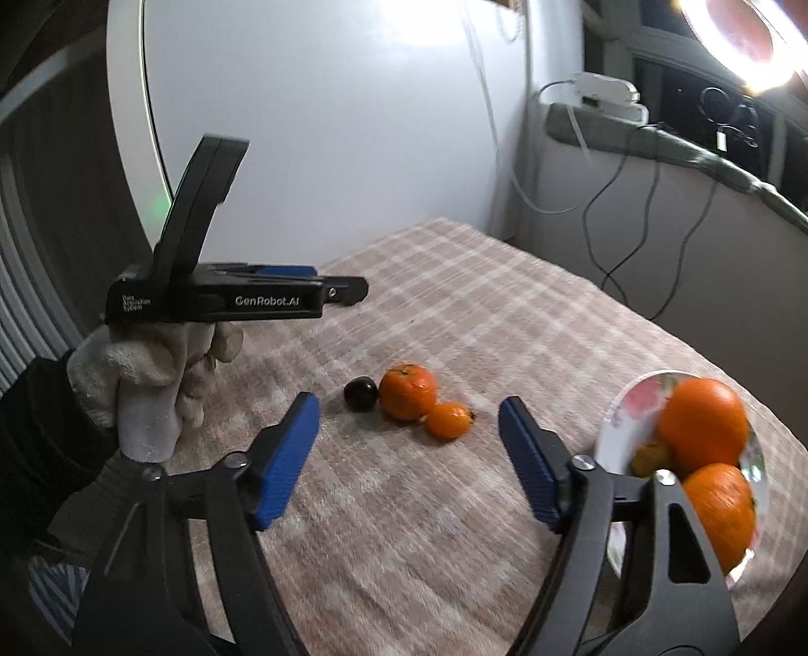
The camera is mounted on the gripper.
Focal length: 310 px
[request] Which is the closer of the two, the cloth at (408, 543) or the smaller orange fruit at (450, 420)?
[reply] the cloth
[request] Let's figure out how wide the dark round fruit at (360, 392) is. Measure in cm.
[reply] ~2.4 centimeters
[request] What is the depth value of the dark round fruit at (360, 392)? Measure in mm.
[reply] ~208 millimeters
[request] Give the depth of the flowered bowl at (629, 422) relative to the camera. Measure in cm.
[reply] ~15.9 centimeters
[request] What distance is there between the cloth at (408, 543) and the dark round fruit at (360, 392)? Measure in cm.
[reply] ~10.5 centimeters
